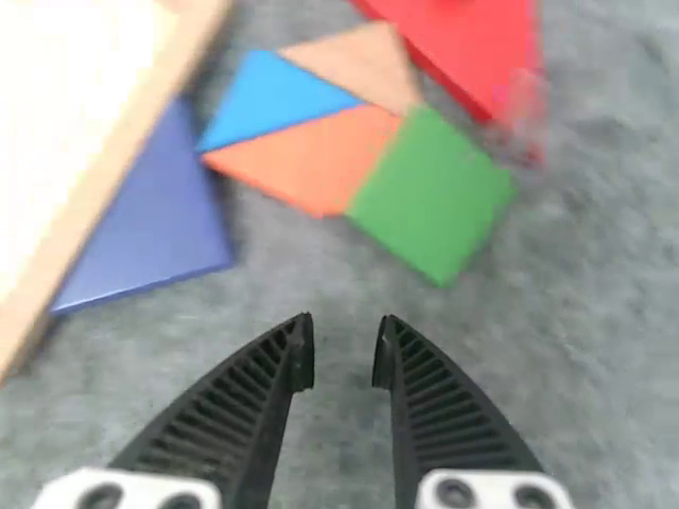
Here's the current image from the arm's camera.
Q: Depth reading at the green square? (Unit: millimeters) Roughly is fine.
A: 127 mm
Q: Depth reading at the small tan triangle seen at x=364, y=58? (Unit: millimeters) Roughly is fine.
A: 138 mm
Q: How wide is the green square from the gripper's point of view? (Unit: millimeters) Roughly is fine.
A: 36 mm
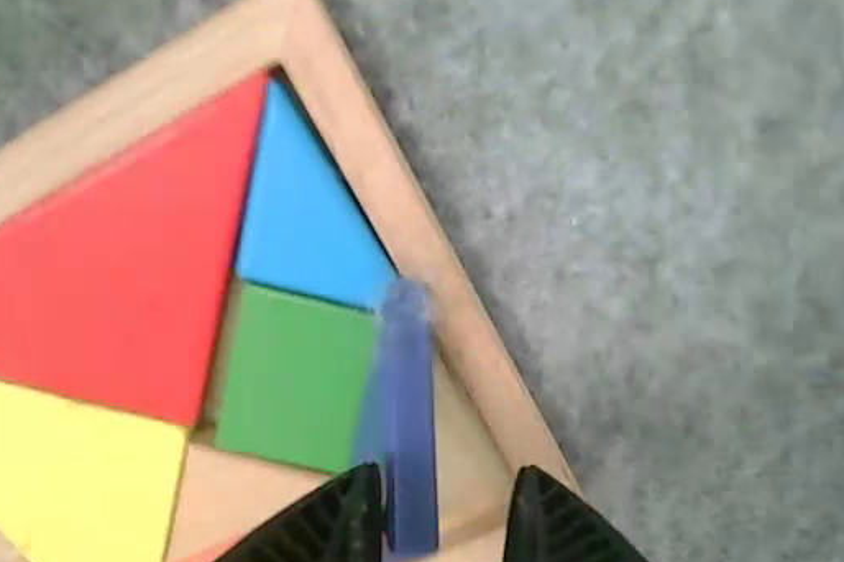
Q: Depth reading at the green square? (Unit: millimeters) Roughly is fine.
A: 143 mm
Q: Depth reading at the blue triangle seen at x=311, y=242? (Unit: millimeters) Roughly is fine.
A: 135 mm
